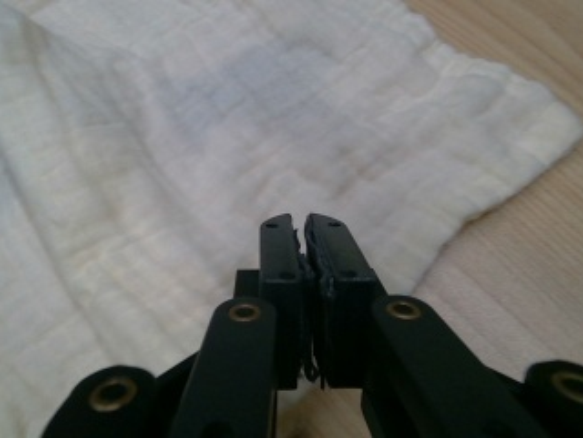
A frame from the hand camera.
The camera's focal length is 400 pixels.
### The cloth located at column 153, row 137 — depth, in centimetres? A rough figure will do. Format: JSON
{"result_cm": 15}

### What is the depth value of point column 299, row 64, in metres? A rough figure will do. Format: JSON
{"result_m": 0.16}

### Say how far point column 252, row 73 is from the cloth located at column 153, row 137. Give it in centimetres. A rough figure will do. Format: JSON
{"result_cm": 5}

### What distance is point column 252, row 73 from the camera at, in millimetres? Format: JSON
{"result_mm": 162}

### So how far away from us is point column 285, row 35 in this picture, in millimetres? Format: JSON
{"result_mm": 170}

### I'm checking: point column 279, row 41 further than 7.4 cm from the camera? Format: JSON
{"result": true}

